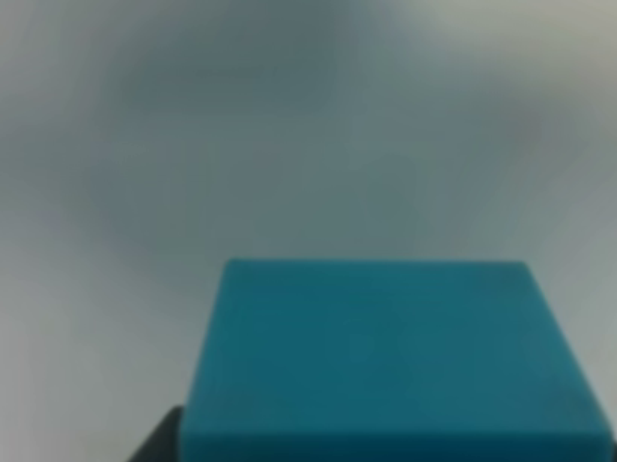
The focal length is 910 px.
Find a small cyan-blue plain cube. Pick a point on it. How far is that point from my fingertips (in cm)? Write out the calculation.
Where the fingertips would meet: pixel (382, 441), depth: about 12.4 cm
Small cyan-blue plain cube: pixel (390, 417), depth: about 8.9 cm
Forward = object depth - fingertip depth = 8.9 - 12.4 = -3.5 cm
Right of the fingertips: about 0.0 cm
Down from the fingertips: about -1.1 cm
Total distance = sqrt(forward^2 + right^2 + down^2) = sqrt((-3.5)^2 + 0.0^2 + (-1.1)^2) = 3.7 cm
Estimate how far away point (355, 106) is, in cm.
14.1
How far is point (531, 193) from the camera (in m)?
0.15
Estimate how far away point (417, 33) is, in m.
0.14
